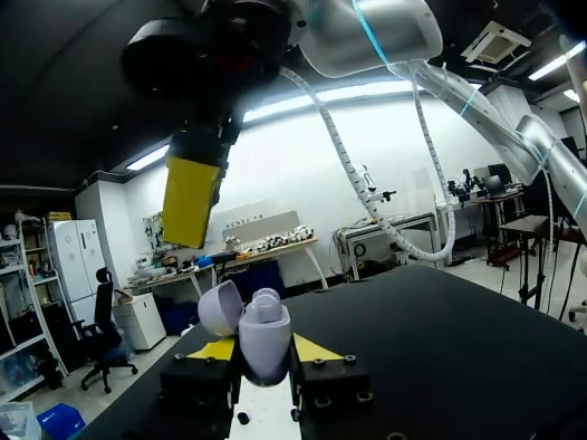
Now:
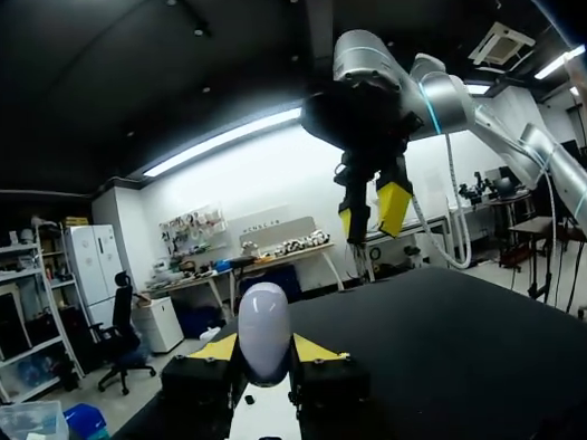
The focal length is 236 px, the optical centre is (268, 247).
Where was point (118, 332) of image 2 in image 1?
[100, 329]
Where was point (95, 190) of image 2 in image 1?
[79, 184]
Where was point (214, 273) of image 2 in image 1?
[196, 268]
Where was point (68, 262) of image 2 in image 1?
[51, 258]
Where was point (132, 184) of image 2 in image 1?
[115, 178]
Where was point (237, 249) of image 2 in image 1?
[219, 244]
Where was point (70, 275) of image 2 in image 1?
[53, 271]
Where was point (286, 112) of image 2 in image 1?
[274, 104]
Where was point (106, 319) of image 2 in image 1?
[88, 316]
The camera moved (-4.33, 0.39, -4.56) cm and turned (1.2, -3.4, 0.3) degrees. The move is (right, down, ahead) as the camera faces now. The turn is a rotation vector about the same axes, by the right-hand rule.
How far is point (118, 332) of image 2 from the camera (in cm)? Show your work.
Match in image 1: (100, 329)
Lens distortion: too large to triangulate
Depth: about 194.5 cm
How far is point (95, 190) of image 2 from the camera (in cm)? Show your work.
Match in image 1: (79, 184)
Lens distortion: too large to triangulate
Depth: about 318.9 cm
